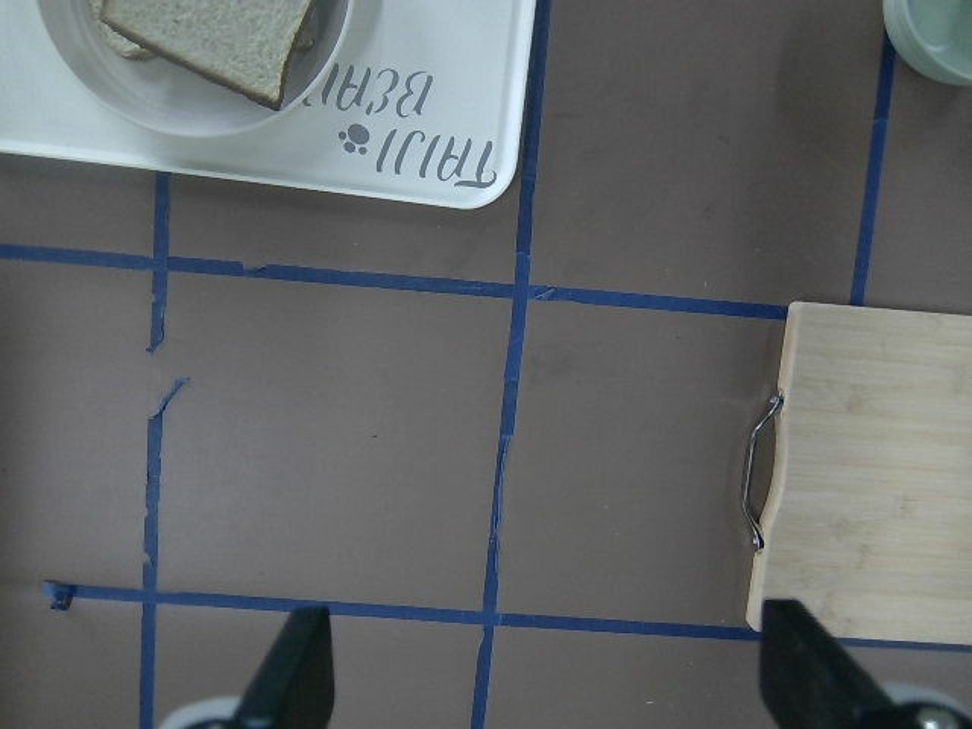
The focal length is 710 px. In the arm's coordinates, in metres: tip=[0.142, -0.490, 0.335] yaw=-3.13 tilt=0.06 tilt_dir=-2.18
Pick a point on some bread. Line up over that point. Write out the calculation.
Bread: at (237, 41)
Spot straight below the gripper: (490, 418)
Gap right in the image ≈ -0.148 m
Gap up in the image ≈ 0.237 m
Image right, in the arm's axes = (cos(yaw), sin(yaw)) = (cos(-3.13), sin(-3.13)) = (-1.000, -0.012)
Image up, in the arm's axes = (-sin(yaw), cos(yaw)) = (0.012, -1.000)
Move = gap right · image right + gap up · image up = -0.148 · (-1.000, -0.012) + 0.237 · (0.012, -1.000) = (0.151, -0.235) m
Target = tip + move = (0.142, -0.490) + (0.151, -0.235) = (0.293, -0.725) m
Distance to move = √(0.151² + (-0.235)²) = 0.279 m
Lined up before moving (within 0.02 m)? 0.279 ≥ 0.02, so no
